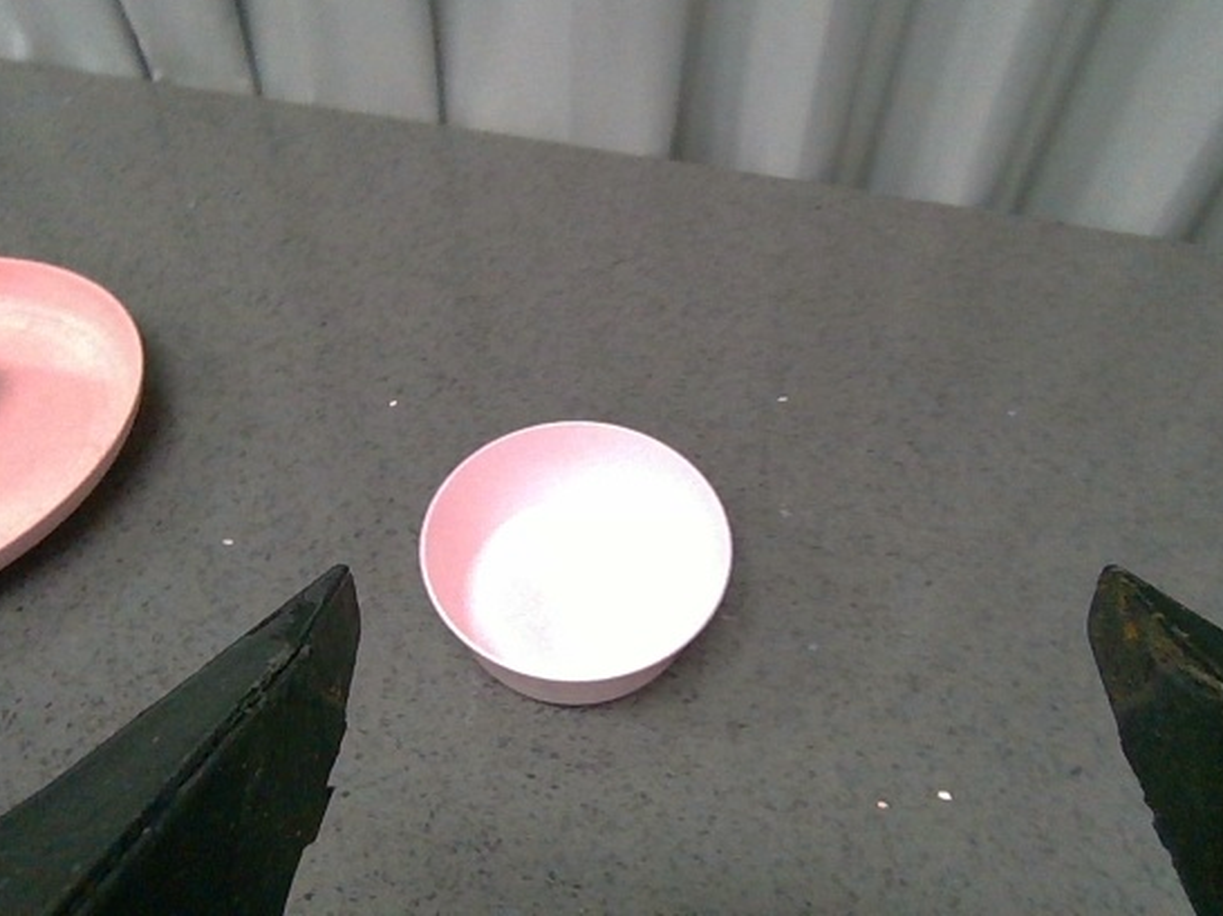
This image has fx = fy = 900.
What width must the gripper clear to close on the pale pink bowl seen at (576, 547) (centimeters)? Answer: The pale pink bowl seen at (576, 547): about 11.6 cm.
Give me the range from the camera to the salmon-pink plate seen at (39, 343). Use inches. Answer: Looks like 18.3 in.
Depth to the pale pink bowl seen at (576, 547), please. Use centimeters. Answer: Maybe 39.8 cm.
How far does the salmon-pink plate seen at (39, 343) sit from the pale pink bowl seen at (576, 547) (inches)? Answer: I get 12.2 in.
